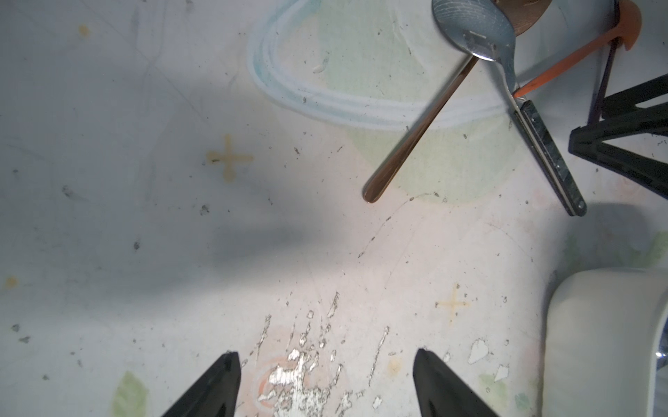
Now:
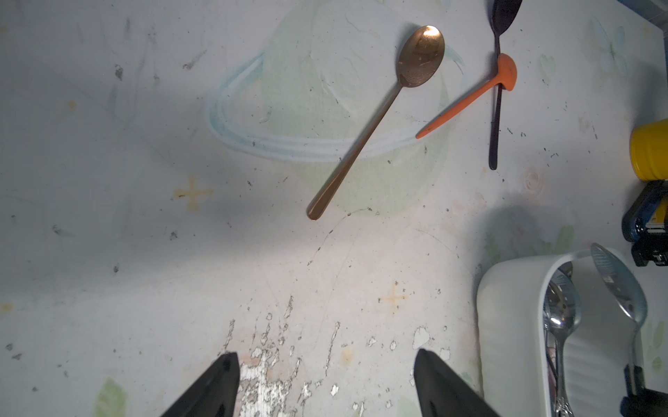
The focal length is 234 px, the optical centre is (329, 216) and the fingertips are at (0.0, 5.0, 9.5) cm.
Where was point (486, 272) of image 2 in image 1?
[562, 281]
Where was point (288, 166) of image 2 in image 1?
[344, 133]
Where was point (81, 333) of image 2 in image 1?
[96, 318]
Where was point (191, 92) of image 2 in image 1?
[231, 24]
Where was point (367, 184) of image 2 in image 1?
[436, 163]
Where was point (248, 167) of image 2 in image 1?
[296, 130]
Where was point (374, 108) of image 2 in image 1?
[454, 65]
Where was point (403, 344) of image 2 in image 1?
[458, 357]
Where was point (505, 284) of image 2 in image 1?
[585, 298]
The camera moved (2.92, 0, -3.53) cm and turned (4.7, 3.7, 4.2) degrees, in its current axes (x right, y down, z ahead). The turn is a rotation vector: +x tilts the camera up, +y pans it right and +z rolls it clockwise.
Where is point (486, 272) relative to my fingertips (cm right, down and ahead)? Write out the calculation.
Match in image 1: (562, 281)
Lens distortion: small
Without the rotation = (562, 281) rotated by (-4.7, -3.7, -4.2) degrees = (543, 281)
Parallax in x = 543 − 486 = 57 px
Pixels from centre = 543 − 329 = 214 px
Depth = (focal length × move right − pixels from centre × move ahead) ÷ parallax = (234 × 2.92 − 214 × (-3.53)) ÷ 57 = (683.28 − (-755.42)) ÷ 57 = 1438.7 ÷ 57 = 25.2 cm
Right of the camera ≈ 16.9 cm
Down from the camera ≈ 5.7 cm
From the fingertips = (right, down, depth) − fingertips = (16.9, 5.7, 25.2) − (0.0, 5.0, 9.5) = (16.9, 0.7, 15.7) cm
Would closing now pinch that exact spot? no
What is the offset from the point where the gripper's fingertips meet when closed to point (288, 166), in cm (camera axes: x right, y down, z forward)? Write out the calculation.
Match in image 1: (344, 133)
Lens distortion: small
Without the rotation = (344, 133) rotated by (-4.7, -3.7, -4.2) degrees = (323, 154)
Parallax in x = 323 − 288 = 35 px
Pixels from centre = 323 − 329 = -6 px
Depth = (focal length × move right − pixels from centre × move ahead) ÷ parallax = (234 × 2.92 − (-6) × (-3.53)) ÷ 35 = (683.28 − 21.18) ÷ 35 = 662.1 ÷ 35 = 18.9 cm
Right of the camera ≈ -3.2 cm
Down from the camera ≈ -3.7 cm
From the fingertips = (right, down, depth) − fingertips = (-3.2, -3.7, 18.9) − (0.0, 5.0, 9.5) = (-3.2, -8.7, 9.4) cm
Would closing now pinch that exact spot? no
